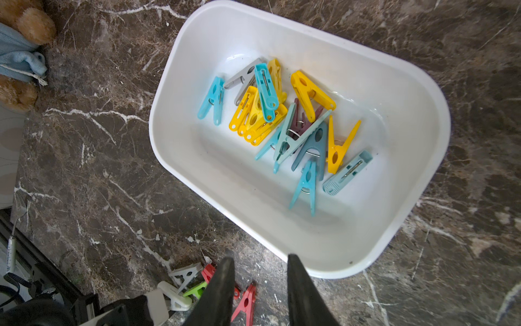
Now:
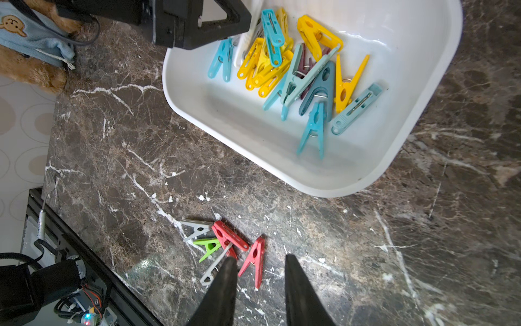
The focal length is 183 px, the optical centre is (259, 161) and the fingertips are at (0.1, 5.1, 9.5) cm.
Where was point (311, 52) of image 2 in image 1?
[304, 109]
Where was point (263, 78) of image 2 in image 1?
[256, 133]
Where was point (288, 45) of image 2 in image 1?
[281, 100]
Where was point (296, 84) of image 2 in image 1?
[289, 144]
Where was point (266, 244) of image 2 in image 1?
[257, 292]
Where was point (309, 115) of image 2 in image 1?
[301, 172]
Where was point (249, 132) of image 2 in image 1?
[239, 179]
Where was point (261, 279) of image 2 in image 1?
[251, 325]
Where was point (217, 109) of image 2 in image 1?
[207, 151]
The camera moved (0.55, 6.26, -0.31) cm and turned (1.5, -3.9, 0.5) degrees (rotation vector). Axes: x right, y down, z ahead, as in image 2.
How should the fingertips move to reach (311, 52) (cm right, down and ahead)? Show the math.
Match in image 1: (304, 109)
Lens distortion: small
With the camera's turn undone = (304, 109) rotated by (-1.5, 3.9, -0.5) degrees = (317, 113)
Parallax in y = 113 - 52 = 61 px
Pixels from centre = 113 - 161 = -48 px
Depth = (focal length × move down - pixels from centre × move ahead) / parallax = (183 × 6.26 - (-48) × (-0.31)) / 61 = (1145.58 - 14.88) / 61 = 1130.7 / 61 = 18.5 cm
Right of the camera ≈ 5.2 cm
Down from the camera ≈ -10.4 cm
Offset = (right, down, depth) - fingertips = (5.2, -10.4, 18.5) - (0.1, 5.1, 9.5) = (5.1, -15.5, 9.0) cm
Between the fingers? no
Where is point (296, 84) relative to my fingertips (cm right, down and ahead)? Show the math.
Match in image 1: (289, 144)
Lens distortion: small
With the camera's turn undone = (289, 144) rotated by (-1.5, 3.9, -0.5) degrees = (302, 148)
Parallax in y = 148 - 84 = 64 px
Pixels from centre = 148 - 161 = -13 px
Depth = (focal length × move down - pixels from centre × move ahead) / parallax = (183 × 6.26 - (-13) × (-0.31)) / 64 = (1145.58 - 4.03) / 64 = 1141.55 / 64 = 17.8 cm
Right of the camera ≈ 3.6 cm
Down from the camera ≈ -7.0 cm
Offset = (right, down, depth) - fingertips = (3.6, -7.0, 17.8) - (0.1, 5.1, 9.5) = (3.5, -12.1, 8.3) cm
Between the fingers? no
